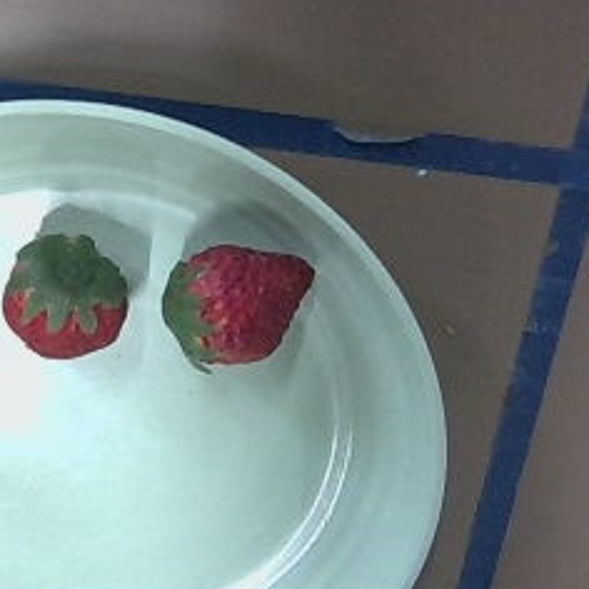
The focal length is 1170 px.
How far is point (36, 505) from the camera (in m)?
0.34
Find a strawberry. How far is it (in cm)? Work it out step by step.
Position in the image: (228, 305)
Opposite edges: (163, 306), (295, 306)
Size in pixels = 295 − 163 = 132 px
True size ≈ 3.3 cm
Distance = focal length × true size ÷ size in pixels = 1170 × 3.3 ÷ 132 = 29.2 cm
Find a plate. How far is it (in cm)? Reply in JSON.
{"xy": [163, 545], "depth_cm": 34.1}
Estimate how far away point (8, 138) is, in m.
0.28
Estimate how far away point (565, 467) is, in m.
0.33
